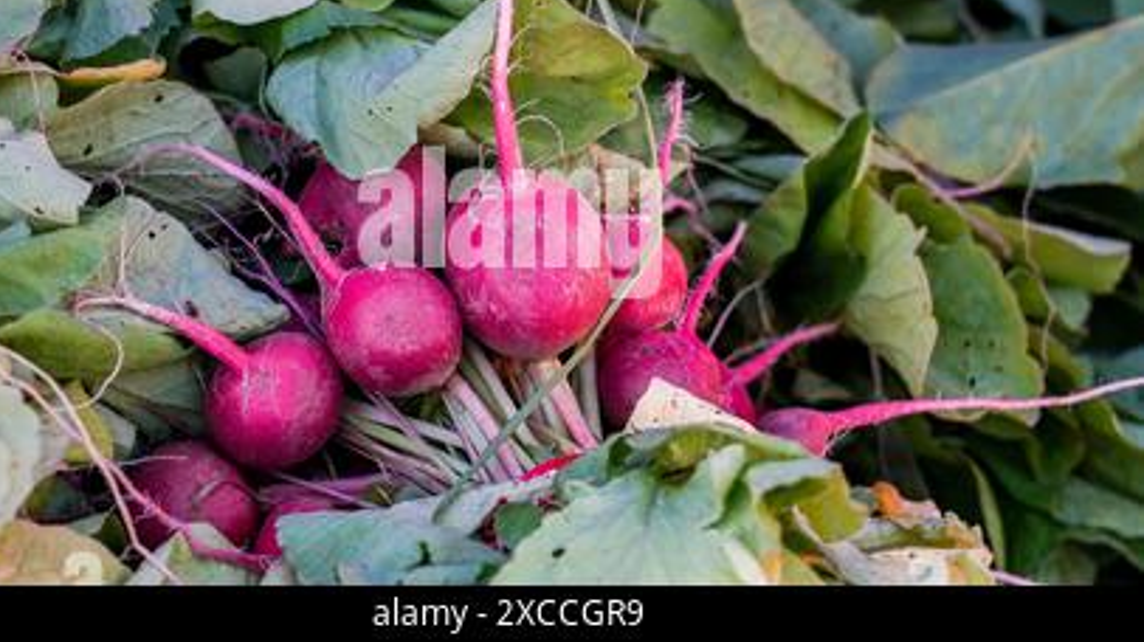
Where along the depth axis is the wilted leaf seen at <376, 88>, counting from the camera (centimetres)? -> 52.6 cm.
Where along the depth axis is the surface at <29, 130>, counting from the camera (centimetres)? -> 51.4 cm.
Where along the depth axis is the red radish seen at <525, 221>, counting from the camera (centimetres)? -> 50.4 cm.
Where along the depth axis is the green leaf seen at <100, 271>, counting from the camera (centimetres)? -> 50.4 cm.
Where along the depth axis is the surface at <505, 232>, counting from the camera (centimetres)? -> 50.3 cm.
Where along the depth axis is the cluster of radish stems, counting from the camera (centimetres)? -> 51.6 cm.
Checking: how far is the surface at <460, 350> from my camera right now (centimetres)? -> 51.4 cm.
